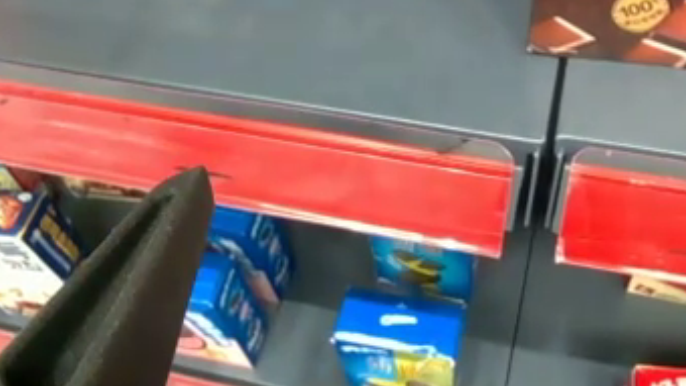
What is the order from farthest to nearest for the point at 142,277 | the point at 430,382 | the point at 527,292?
1. the point at 527,292
2. the point at 430,382
3. the point at 142,277

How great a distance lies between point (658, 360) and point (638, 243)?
1.393ft

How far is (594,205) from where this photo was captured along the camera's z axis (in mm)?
235

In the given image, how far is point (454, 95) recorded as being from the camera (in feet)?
0.856

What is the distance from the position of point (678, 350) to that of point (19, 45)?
58.1cm

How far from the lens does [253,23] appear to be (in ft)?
0.993

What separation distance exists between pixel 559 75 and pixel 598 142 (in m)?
0.039

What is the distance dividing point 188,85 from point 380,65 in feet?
0.263

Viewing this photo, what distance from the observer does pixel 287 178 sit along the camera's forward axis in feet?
0.914

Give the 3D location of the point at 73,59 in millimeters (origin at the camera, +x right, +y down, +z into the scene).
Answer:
(-117, -58, 306)

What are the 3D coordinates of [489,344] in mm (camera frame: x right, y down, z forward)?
(143, 148, 629)

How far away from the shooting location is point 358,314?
524 mm

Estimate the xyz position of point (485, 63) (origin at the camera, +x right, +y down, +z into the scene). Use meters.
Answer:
(0.059, -0.053, 0.268)

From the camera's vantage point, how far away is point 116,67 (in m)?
0.298

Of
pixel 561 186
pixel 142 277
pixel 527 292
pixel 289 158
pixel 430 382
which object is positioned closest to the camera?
pixel 142 277

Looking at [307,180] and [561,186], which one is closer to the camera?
[561,186]

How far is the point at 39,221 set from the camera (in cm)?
61.5

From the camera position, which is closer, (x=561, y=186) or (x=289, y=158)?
(x=561, y=186)

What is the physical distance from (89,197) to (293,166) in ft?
1.908

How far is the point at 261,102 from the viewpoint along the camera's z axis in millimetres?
273

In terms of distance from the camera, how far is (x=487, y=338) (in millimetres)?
633

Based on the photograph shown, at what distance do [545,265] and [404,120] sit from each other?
45.2cm

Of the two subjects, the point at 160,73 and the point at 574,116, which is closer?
the point at 574,116
